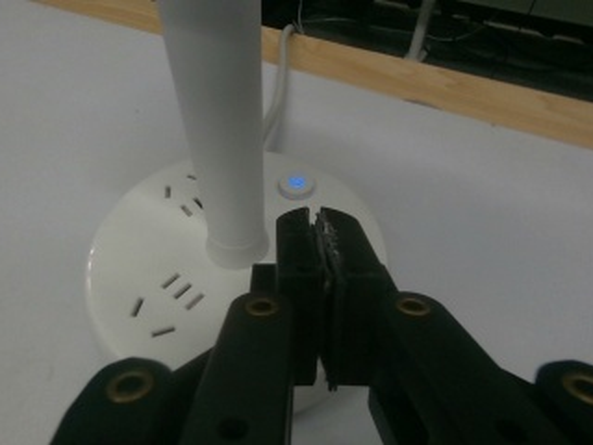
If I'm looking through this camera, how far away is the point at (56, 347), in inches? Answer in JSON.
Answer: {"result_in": 6}
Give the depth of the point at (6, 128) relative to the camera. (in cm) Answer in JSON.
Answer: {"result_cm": 24}
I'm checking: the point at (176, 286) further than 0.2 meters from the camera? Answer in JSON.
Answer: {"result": false}
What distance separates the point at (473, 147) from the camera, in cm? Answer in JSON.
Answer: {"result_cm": 26}
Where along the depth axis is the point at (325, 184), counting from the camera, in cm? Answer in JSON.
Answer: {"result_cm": 18}
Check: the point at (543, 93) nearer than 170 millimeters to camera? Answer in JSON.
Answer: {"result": false}
